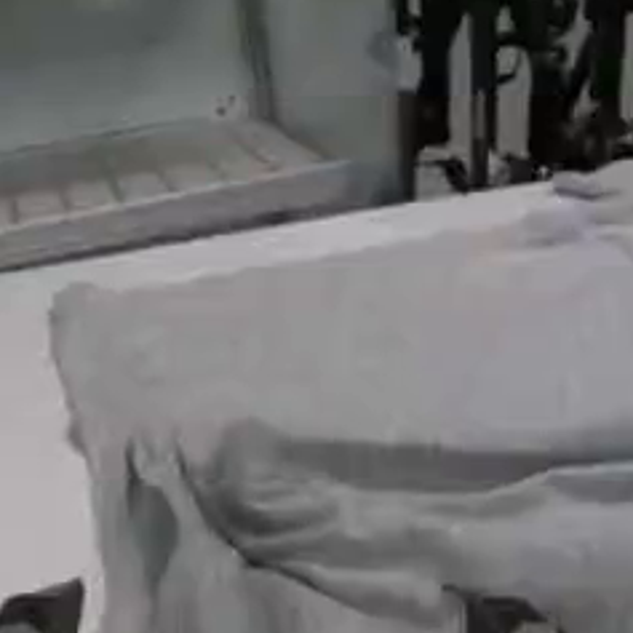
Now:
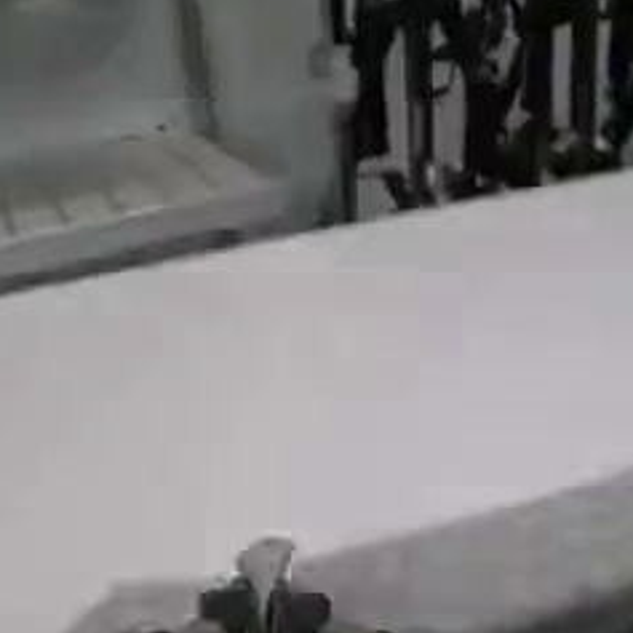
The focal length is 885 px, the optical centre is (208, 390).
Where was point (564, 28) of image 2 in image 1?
out of view
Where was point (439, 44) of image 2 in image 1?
[506, 30]
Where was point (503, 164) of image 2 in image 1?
[569, 154]
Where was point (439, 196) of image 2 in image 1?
[500, 183]
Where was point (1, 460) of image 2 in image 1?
[46, 421]
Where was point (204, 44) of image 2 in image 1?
[265, 27]
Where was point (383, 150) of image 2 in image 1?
[445, 138]
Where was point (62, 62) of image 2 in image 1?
[123, 43]
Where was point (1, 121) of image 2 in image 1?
[61, 101]
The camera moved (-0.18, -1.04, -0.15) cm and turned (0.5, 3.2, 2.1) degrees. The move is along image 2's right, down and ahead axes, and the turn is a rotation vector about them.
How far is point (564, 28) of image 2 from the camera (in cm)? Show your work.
Match in image 1: out of view, so can't triangulate
Depth ≈ 117.5 cm
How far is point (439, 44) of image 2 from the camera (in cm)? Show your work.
Match in image 1: (506, 30)
Lens distortion: small
With the camera's turn undone = (506, 30) rotated by (-0.5, -3.2, -2.1) degrees = (438, 35)
Disparity in y = 35 − 44 = -9 px, too small to triangulate
Depth ≈ 109.3 cm
